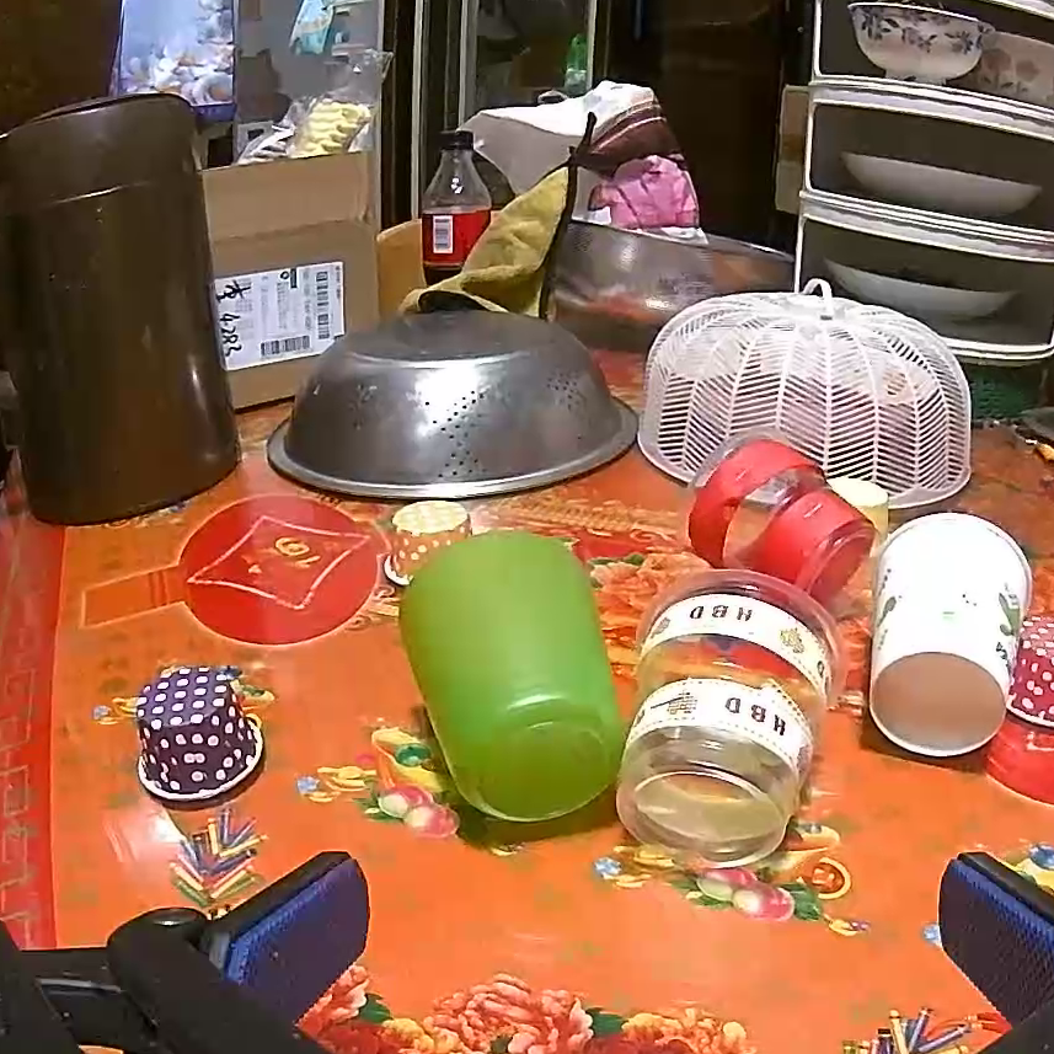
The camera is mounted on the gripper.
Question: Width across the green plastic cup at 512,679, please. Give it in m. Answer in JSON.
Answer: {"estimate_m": 0.063}

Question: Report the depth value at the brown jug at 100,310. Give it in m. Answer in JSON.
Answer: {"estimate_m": 0.450}

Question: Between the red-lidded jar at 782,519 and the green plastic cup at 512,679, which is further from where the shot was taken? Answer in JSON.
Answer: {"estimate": "red-lidded jar"}

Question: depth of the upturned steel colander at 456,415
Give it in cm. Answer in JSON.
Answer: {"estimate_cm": 53.8}

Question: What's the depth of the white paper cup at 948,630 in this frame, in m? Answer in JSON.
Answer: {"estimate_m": 0.324}

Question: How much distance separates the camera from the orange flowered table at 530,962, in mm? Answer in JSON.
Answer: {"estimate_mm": 265}

